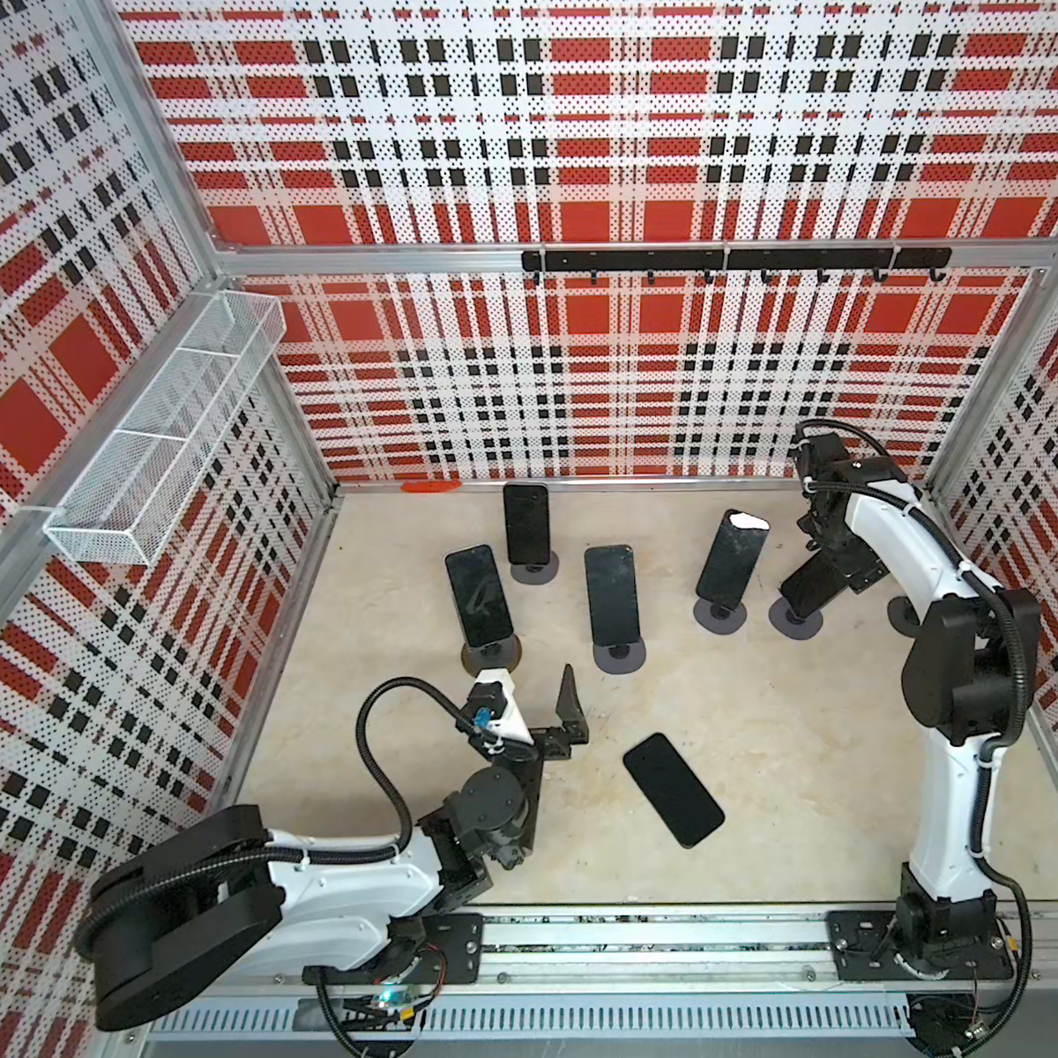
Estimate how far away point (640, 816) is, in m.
0.849
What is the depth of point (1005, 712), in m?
0.574
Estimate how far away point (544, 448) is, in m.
1.241
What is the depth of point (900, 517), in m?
0.651
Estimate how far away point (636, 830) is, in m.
0.844
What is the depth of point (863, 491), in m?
0.687
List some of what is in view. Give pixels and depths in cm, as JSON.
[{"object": "black phone with pink edge", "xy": [737, 547], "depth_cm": 97.0}, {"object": "grey stand of blue phone", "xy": [786, 622], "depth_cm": 103.4}, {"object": "black phone at back", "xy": [527, 508], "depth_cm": 101.1}, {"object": "black phone on wooden stand", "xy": [476, 578], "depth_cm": 91.8}, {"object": "grey stand at back", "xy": [532, 573], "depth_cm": 110.5}, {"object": "black phone in centre", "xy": [613, 601], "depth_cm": 93.8}]
